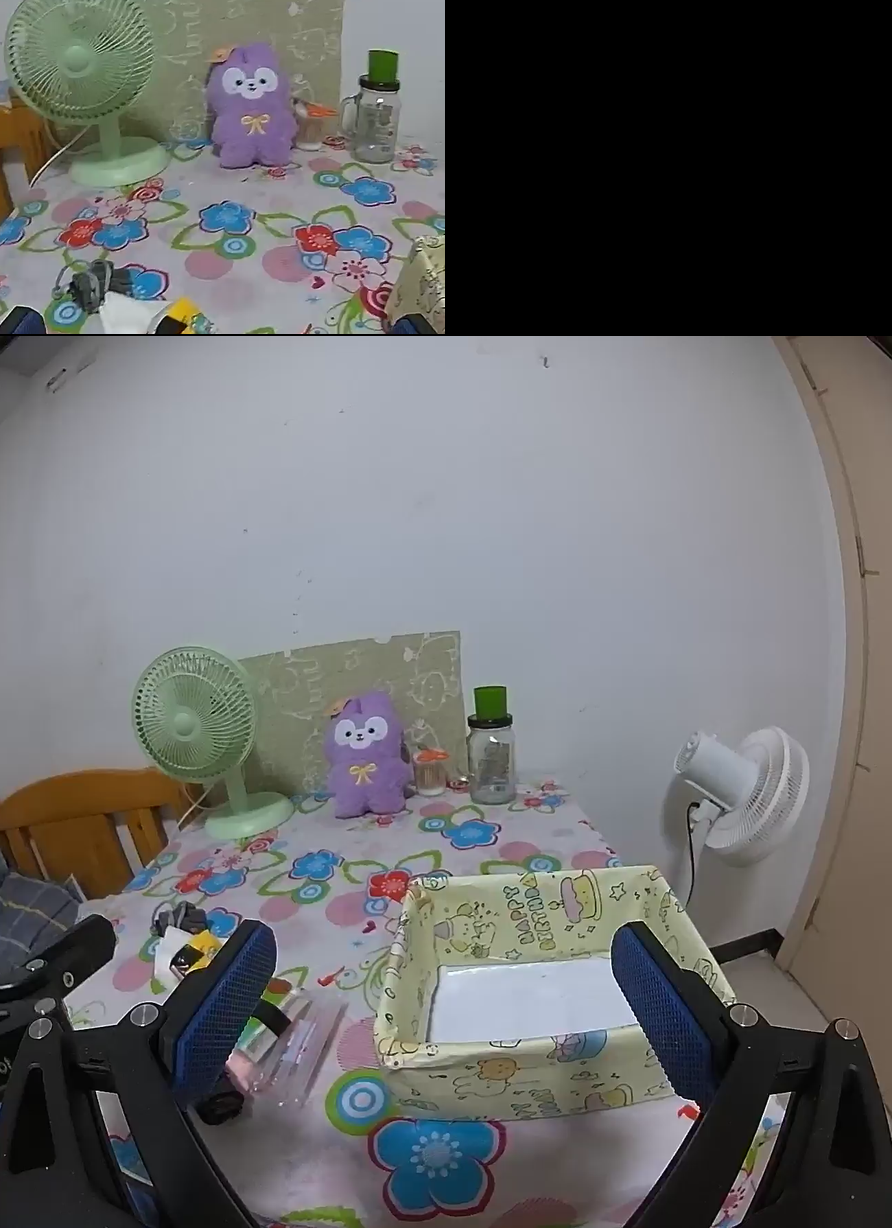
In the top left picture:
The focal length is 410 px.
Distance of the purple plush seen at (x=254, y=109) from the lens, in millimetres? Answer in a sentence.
The purple plush seen at (x=254, y=109) has a depth from the camera of 649 mm.
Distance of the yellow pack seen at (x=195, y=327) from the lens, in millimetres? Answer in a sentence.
The yellow pack seen at (x=195, y=327) has a depth from the camera of 300 mm.
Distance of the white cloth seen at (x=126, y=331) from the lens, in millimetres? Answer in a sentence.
The white cloth seen at (x=126, y=331) has a depth from the camera of 300 mm.
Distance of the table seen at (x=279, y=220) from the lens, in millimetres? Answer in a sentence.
The table seen at (x=279, y=220) has a depth from the camera of 526 mm.
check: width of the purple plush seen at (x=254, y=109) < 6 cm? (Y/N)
N
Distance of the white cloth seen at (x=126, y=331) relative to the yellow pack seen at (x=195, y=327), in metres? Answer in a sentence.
Taking depth into account, the yellow pack seen at (x=195, y=327) and the white cloth seen at (x=126, y=331) are 0.054 m apart.
